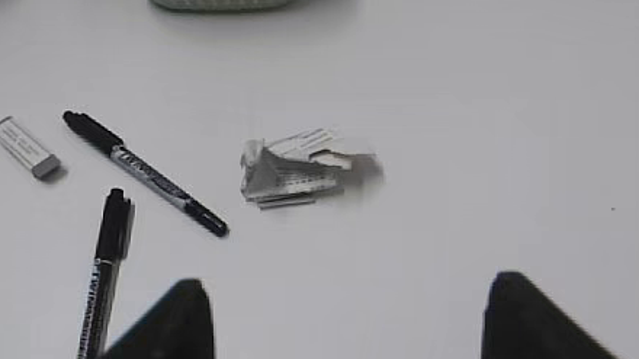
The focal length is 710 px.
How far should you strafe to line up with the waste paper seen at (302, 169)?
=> Left 0.9 in.
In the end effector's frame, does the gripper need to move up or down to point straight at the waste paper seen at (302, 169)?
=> Down.
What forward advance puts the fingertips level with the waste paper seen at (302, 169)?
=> About 11.0 in.
